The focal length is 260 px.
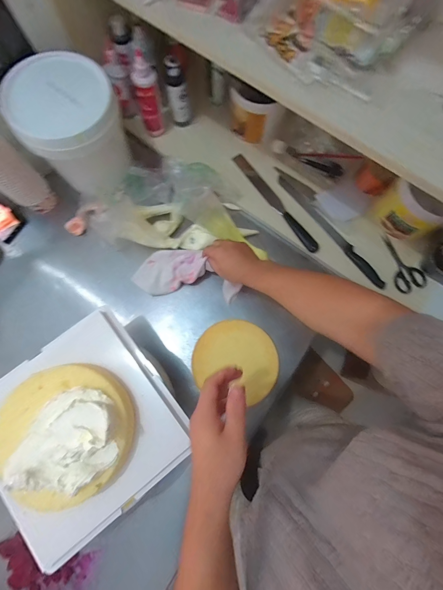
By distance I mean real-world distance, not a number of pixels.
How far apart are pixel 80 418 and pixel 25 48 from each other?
2.241 ft

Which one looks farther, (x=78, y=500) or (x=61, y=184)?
(x=61, y=184)

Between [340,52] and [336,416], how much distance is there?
674mm

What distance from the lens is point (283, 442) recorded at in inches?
18.48

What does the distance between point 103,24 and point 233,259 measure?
568 mm

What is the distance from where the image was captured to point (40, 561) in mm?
379

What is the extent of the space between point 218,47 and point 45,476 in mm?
675

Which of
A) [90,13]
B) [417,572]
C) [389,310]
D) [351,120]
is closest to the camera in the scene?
[417,572]

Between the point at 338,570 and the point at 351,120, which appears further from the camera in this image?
the point at 351,120

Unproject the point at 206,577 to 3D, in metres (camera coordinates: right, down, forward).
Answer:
(-0.013, 0.260, 0.243)

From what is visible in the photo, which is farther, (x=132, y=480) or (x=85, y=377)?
(x=132, y=480)

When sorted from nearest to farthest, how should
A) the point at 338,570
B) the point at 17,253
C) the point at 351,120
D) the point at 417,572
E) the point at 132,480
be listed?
the point at 417,572 < the point at 338,570 < the point at 351,120 < the point at 132,480 < the point at 17,253

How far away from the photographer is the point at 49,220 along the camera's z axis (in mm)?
656

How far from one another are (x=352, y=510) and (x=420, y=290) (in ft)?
1.850

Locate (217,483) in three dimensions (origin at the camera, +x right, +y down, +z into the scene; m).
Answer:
(-0.005, 0.193, 0.271)

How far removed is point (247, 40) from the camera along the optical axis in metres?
0.419

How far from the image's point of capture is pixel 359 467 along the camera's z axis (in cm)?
23.7

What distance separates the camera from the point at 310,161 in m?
0.660

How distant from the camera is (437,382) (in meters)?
0.235

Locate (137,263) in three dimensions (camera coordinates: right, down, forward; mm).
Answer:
(-202, -77, 639)

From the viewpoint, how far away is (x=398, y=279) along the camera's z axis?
2.023 ft

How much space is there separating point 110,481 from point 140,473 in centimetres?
12.6

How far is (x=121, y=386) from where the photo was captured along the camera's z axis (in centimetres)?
41.8
